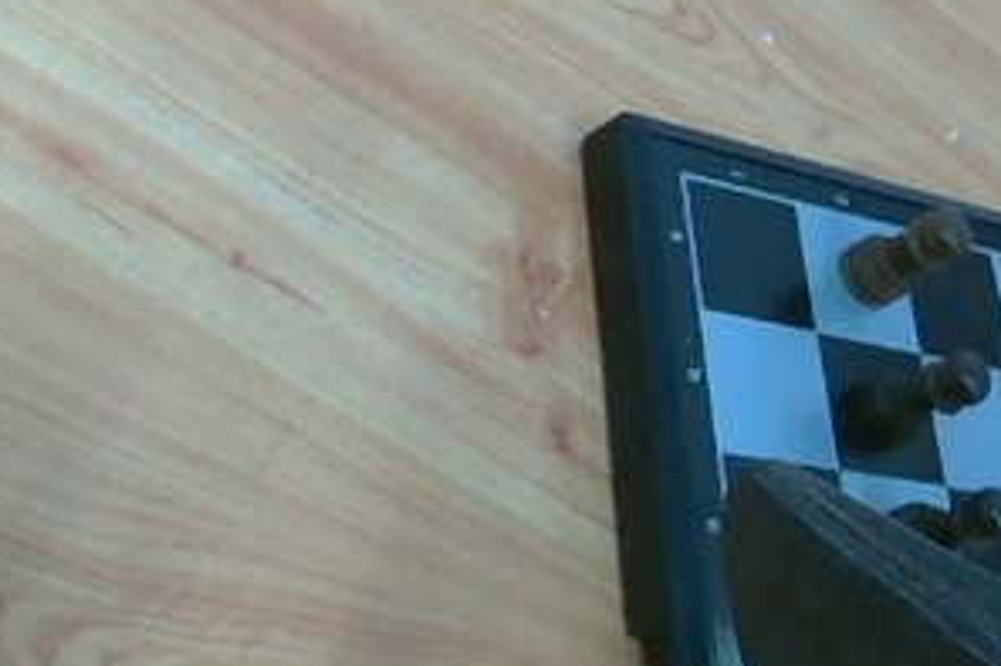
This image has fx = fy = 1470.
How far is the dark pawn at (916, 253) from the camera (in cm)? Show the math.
Real size ~ 2.8 cm
Endpoints: (847, 283), (972, 229)
Apparent size = sqrt((972 - 847)**2 + (283 - 229)**2) = 136 px
Depth = focal length * real size / apparent size = 1470 * 2.8 / 136 = 30.3 cm
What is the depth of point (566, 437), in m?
0.301
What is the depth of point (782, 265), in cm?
32.4
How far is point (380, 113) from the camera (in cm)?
31.2
